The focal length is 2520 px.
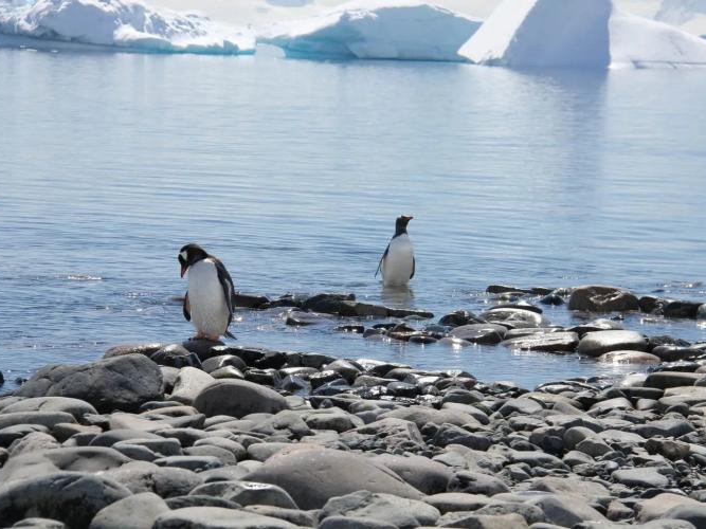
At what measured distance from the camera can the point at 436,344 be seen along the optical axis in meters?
20.0

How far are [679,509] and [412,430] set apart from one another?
3.03m

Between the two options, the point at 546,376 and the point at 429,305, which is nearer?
the point at 546,376

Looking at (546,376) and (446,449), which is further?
(546,376)

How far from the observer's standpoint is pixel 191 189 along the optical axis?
40889mm

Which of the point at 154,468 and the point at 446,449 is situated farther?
the point at 446,449

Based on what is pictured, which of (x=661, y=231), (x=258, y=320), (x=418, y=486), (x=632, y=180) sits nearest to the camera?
(x=418, y=486)

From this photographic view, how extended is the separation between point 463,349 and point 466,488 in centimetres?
892

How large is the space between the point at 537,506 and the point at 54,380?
513 centimetres

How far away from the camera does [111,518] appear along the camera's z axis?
8.71 meters

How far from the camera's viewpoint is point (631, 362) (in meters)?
18.8

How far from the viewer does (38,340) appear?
1948cm

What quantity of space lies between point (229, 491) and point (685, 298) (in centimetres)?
1634

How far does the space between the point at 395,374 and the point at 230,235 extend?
50.3 feet

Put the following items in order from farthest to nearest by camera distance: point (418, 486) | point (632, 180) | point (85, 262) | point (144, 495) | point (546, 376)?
point (632, 180) → point (85, 262) → point (546, 376) → point (418, 486) → point (144, 495)

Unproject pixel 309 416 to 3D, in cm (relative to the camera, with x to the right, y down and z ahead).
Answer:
(-23, 79, 1319)

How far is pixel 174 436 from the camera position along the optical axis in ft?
38.7

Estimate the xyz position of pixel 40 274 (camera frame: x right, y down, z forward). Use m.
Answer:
(-3.09, 0.10, 25.00)

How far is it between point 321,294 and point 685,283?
234 inches

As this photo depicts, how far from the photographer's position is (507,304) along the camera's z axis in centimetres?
2291

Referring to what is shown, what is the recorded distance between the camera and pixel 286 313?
72.4 ft

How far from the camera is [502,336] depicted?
20.4 metres

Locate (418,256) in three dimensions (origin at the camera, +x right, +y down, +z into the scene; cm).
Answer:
(78, -9, 2998)
